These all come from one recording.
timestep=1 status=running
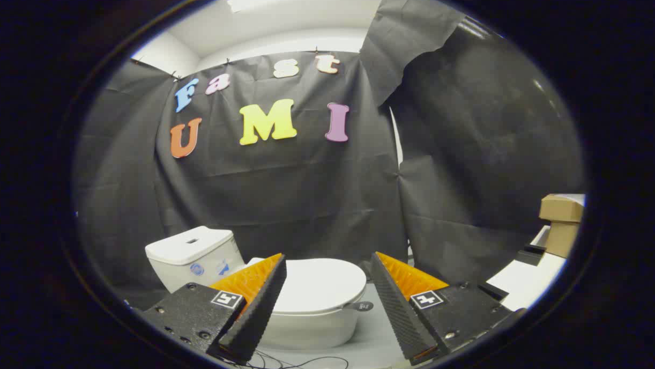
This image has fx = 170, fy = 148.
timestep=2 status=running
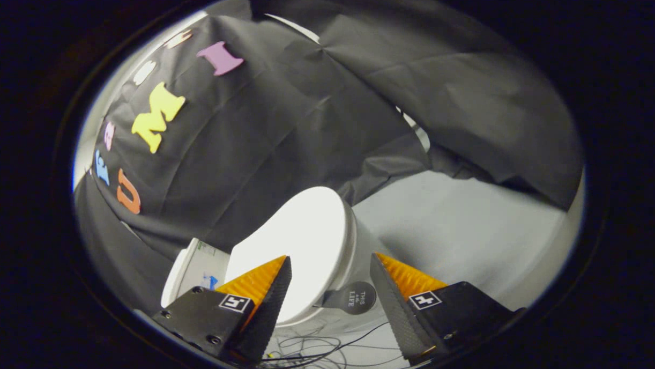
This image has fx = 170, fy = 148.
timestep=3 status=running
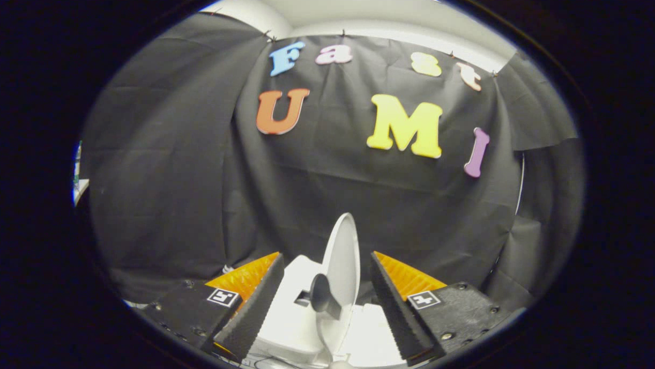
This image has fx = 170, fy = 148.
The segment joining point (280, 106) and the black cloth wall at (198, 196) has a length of 81.4 cm.
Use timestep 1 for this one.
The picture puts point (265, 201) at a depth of 109.4 cm.
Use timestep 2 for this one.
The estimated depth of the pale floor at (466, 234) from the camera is 39.4 cm.
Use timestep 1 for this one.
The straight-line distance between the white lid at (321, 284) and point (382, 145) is 95.3 cm.
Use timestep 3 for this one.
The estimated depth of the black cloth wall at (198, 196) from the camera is 82.6 cm.
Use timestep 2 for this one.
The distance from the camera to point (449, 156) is 60.3 cm.
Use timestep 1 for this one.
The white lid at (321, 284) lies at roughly 44.3 cm from the camera.
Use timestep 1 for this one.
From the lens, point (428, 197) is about 76.8 cm away.
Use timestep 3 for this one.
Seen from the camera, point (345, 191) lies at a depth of 91.9 cm.
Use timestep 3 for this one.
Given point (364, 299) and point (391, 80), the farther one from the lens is point (364, 299).
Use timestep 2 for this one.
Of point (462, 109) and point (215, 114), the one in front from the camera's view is point (462, 109).
